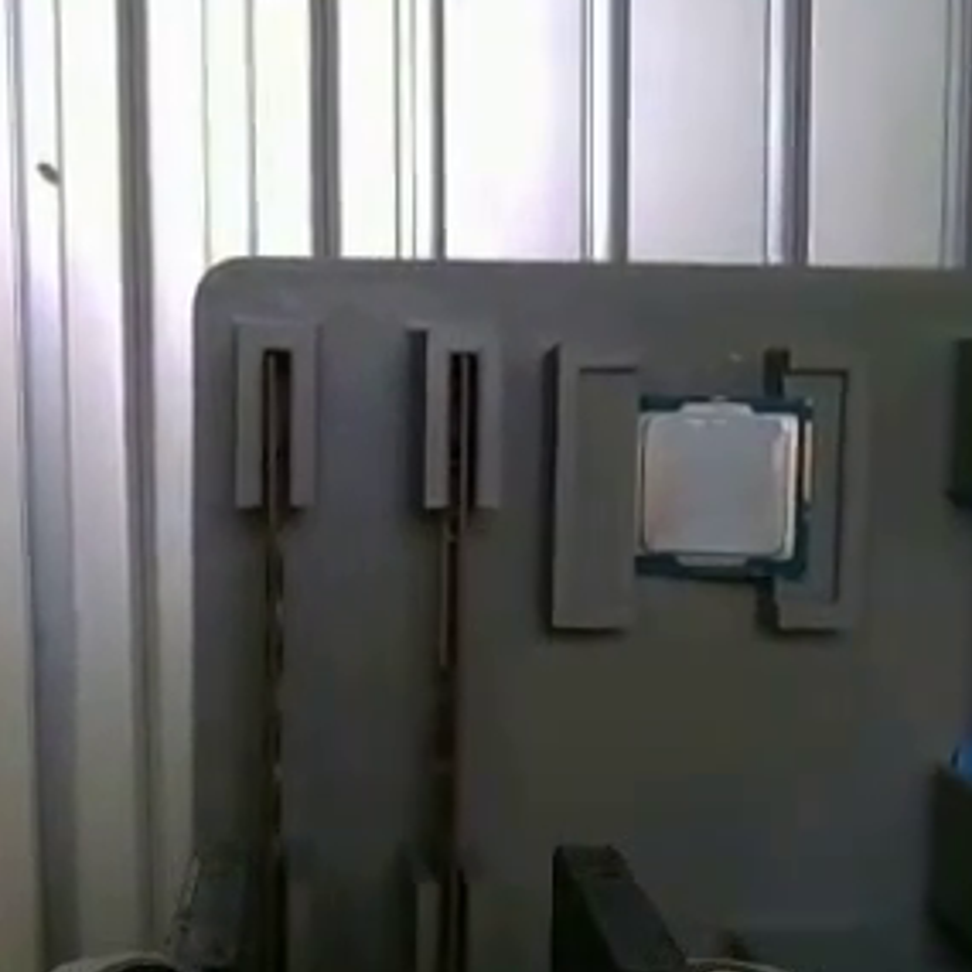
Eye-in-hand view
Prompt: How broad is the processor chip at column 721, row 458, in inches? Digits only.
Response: 1.3

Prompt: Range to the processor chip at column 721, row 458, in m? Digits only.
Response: 0.275

